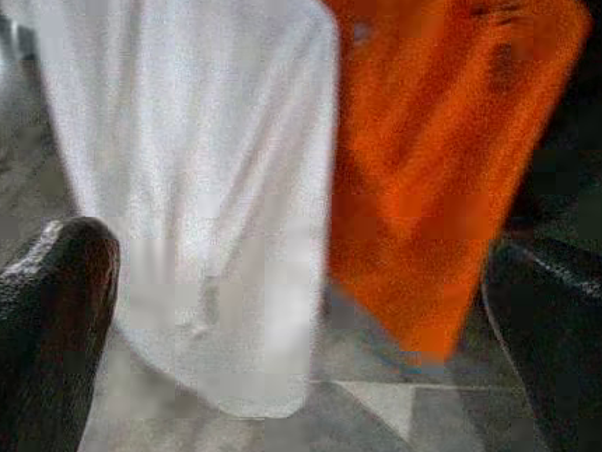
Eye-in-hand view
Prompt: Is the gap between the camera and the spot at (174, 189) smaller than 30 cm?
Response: no

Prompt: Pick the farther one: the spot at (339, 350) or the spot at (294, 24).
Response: the spot at (339, 350)

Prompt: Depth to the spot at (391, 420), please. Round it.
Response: 90 cm

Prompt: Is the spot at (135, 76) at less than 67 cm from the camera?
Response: yes

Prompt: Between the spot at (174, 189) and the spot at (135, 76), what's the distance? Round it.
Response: 11 cm

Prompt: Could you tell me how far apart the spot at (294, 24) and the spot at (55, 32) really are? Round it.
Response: 26 cm

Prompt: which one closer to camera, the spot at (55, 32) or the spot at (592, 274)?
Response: the spot at (592, 274)

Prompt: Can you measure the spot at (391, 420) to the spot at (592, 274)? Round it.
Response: 87 cm

